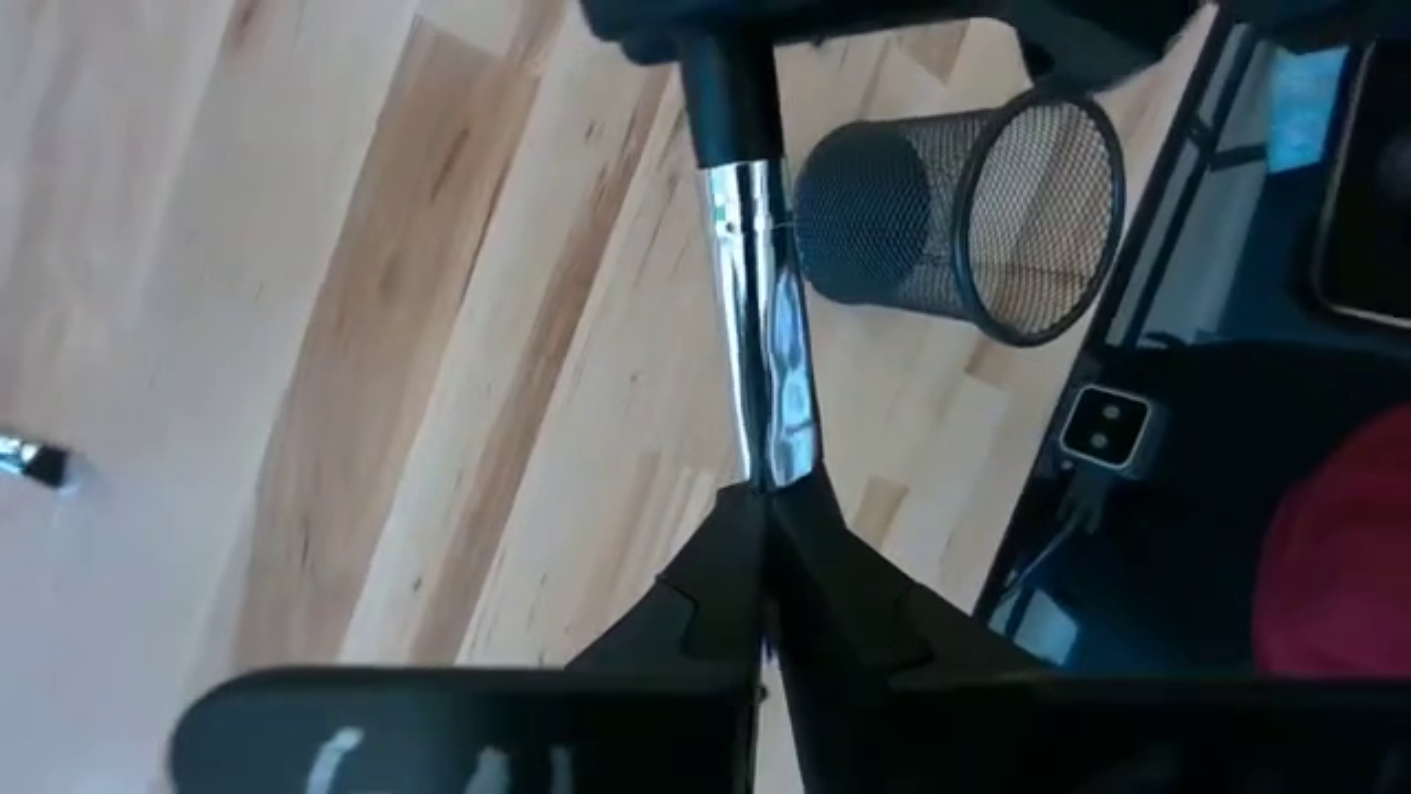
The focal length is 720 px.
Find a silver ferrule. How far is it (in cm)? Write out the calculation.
Pixel: (746, 199)
Edge pixels: (741, 164), (787, 483)
Apparent span = sqrt((787 - 741)**2 + (483 - 164)**2) = 322 px
Actual span ~ 4.2 cm
Distance from the camera = focal length * actual span / apparent span = 720 * 4.2 / 322 = 9.4 cm
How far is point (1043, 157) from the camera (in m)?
0.268
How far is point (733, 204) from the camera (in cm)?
9.0
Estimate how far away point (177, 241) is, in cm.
20.4
